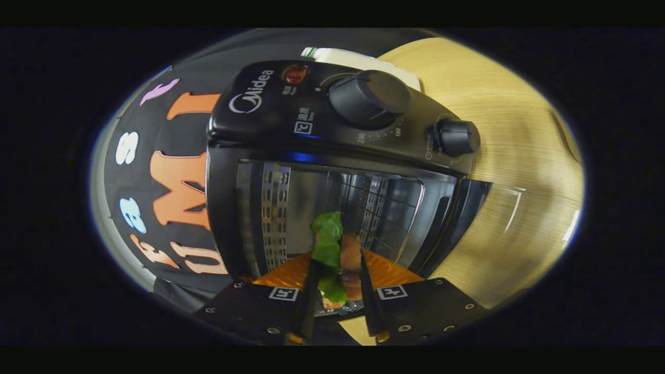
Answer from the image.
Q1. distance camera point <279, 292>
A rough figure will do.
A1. Around 3 inches.

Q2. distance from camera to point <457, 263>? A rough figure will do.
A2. Maybe 5 inches.

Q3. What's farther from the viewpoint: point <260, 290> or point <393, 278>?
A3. It would be point <393, 278>.

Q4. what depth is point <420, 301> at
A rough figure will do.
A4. Somewhere near 2 inches.

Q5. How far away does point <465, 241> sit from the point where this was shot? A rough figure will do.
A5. It's about 5 inches away.

